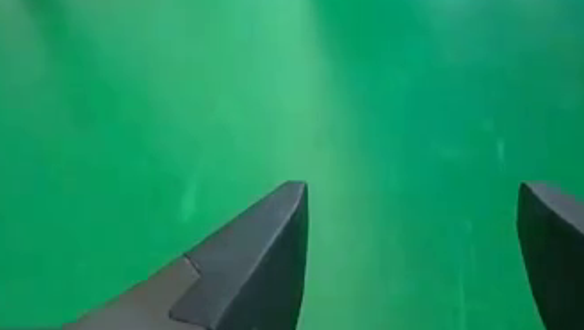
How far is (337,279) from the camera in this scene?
0.221 meters

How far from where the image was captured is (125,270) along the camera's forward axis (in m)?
0.249

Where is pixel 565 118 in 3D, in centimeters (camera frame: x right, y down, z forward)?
(12.5, -2.1, 24.8)

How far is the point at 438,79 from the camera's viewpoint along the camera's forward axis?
0.287 metres

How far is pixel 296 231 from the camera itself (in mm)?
92

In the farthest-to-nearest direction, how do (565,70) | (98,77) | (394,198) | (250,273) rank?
(98,77) → (565,70) → (394,198) → (250,273)

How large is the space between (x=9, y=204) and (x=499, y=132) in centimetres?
23.2

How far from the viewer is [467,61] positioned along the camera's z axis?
0.959 feet

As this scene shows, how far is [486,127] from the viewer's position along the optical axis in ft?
0.839

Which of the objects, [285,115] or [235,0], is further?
[235,0]

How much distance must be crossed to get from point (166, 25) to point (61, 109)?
0.088 meters

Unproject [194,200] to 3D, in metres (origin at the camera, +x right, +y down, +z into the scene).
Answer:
(-0.042, 0.015, 0.267)

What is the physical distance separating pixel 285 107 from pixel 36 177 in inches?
4.99

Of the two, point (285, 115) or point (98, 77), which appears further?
point (98, 77)

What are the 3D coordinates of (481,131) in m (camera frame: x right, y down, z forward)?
(0.087, -0.015, 0.255)

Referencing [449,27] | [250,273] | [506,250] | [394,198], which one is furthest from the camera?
[449,27]

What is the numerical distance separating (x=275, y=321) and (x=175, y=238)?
6.99 inches

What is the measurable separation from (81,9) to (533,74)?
32.0cm

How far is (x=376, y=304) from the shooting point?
20.9cm

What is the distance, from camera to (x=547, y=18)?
0.992 ft

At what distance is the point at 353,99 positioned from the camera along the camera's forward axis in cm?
29.2

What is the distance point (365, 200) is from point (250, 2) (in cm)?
19.8

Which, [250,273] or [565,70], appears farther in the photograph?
[565,70]
